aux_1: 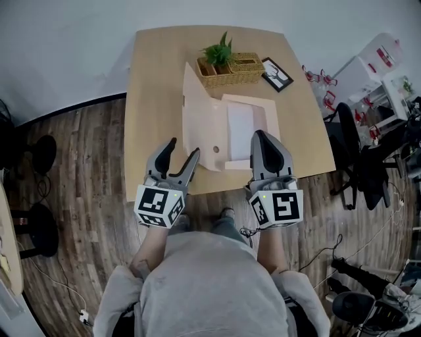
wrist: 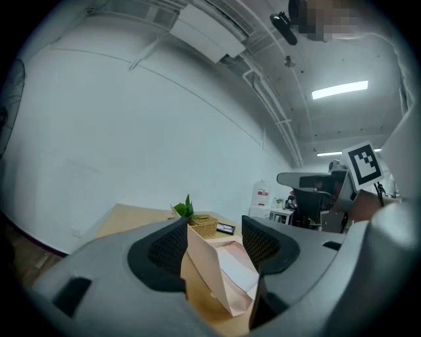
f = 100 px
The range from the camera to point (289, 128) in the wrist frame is 2.01 metres.
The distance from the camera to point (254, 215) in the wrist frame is 1.56 metres.
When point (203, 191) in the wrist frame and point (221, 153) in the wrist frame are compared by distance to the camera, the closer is point (203, 191) in the wrist frame.
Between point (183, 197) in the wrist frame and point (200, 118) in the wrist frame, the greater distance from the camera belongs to point (200, 118) in the wrist frame.
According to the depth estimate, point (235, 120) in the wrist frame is 1.57 metres from the camera.
